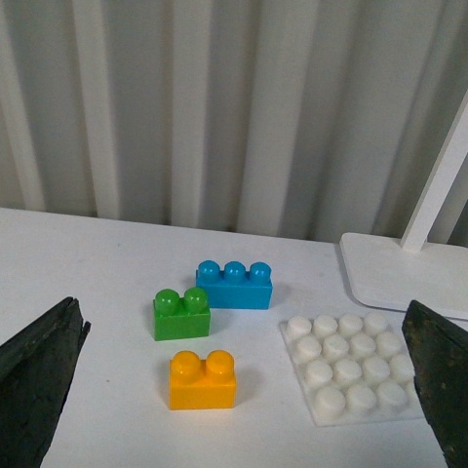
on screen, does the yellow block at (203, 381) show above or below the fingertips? In the shot, the yellow block at (203, 381) is below the fingertips.
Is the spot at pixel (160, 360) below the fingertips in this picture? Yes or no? Yes.
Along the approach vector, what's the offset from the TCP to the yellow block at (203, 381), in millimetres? The yellow block at (203, 381): 172 millimetres.
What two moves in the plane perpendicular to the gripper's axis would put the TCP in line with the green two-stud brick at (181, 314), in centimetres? Aligning the claw with the green two-stud brick at (181, 314) in gripper coordinates takes 3.2 centimetres left and 22.6 centimetres down.
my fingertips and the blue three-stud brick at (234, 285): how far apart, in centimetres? The fingertips are 38.9 centimetres from the blue three-stud brick at (234, 285).
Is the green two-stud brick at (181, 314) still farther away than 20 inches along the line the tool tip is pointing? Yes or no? no
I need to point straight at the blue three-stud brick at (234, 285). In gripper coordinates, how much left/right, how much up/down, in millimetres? In gripper coordinates, pointing the fingers straight at the blue three-stud brick at (234, 285) calls for a shift of 32 millimetres right and 226 millimetres down.
